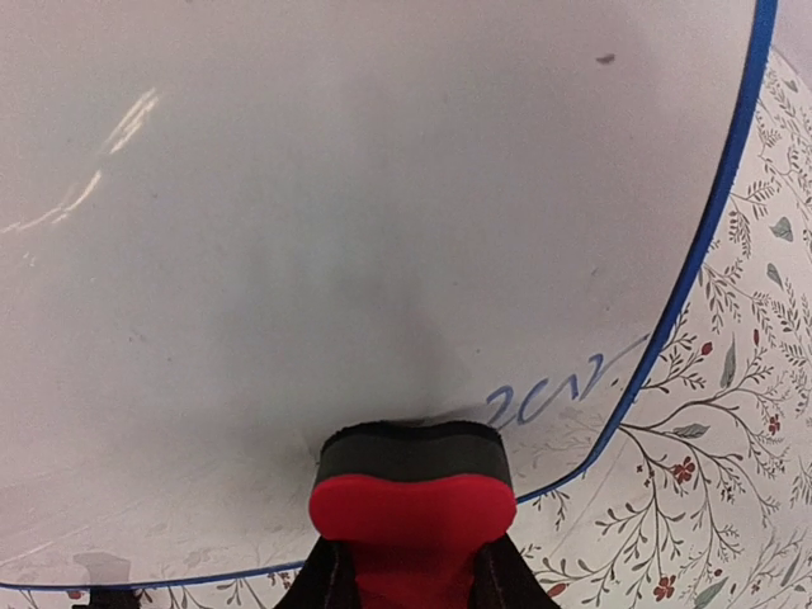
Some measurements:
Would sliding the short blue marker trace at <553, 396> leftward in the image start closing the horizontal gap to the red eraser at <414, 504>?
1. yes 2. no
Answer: 1. yes
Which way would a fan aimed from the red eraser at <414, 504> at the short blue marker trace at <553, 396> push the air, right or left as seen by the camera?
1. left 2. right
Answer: 2. right
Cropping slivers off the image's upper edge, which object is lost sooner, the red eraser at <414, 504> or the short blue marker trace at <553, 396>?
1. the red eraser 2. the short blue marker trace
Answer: 2. the short blue marker trace
